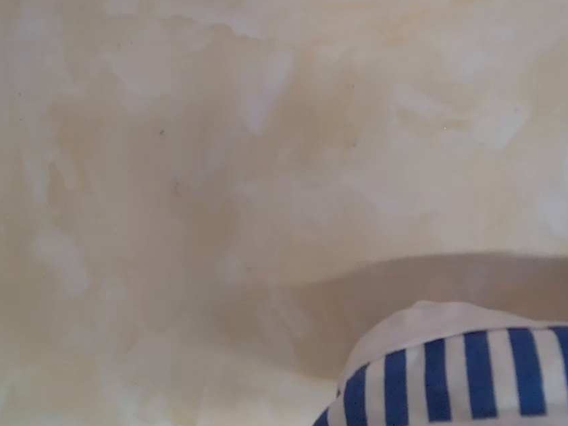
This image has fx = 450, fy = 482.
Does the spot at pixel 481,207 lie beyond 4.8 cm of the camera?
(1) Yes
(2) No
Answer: 1
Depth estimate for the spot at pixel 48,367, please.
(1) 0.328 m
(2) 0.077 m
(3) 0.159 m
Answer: 3
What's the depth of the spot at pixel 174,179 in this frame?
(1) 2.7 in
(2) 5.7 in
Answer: 2
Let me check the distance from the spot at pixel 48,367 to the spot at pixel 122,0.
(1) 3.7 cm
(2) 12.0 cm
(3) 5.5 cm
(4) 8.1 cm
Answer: 2
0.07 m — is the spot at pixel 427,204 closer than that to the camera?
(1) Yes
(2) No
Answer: 2
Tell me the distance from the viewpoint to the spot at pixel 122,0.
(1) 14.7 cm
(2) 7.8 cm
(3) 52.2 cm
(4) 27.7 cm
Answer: 1
